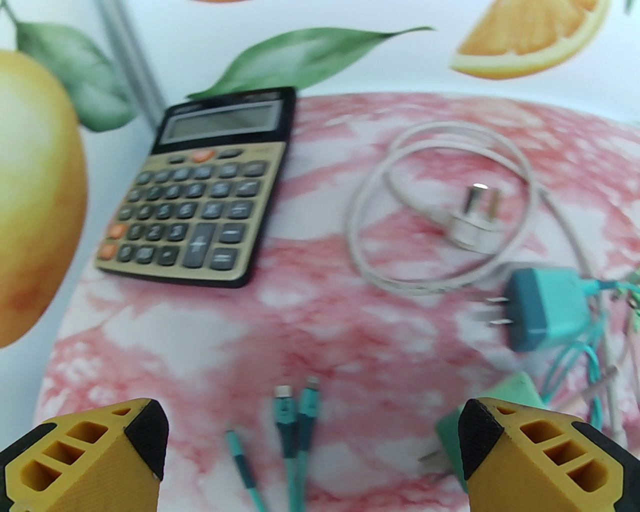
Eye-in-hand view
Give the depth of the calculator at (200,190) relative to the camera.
around 24 cm
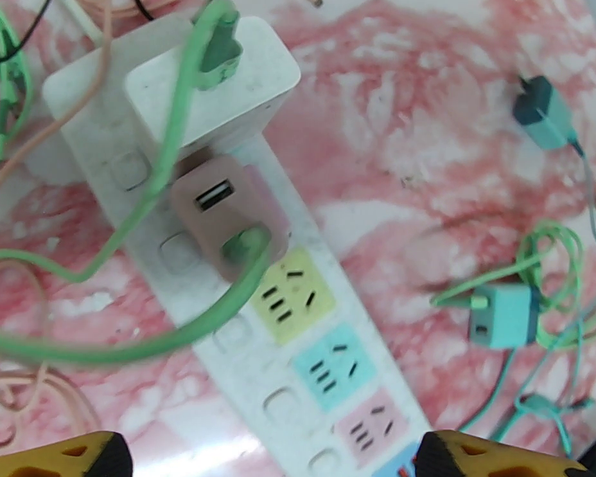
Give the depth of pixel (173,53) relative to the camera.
around 13 cm
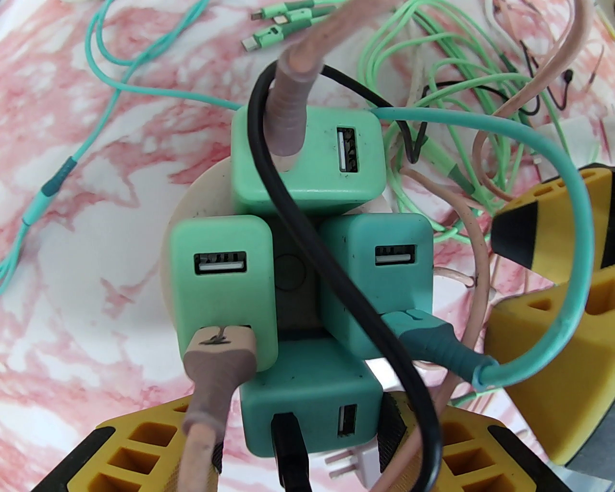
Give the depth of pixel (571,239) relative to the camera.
around 9 cm
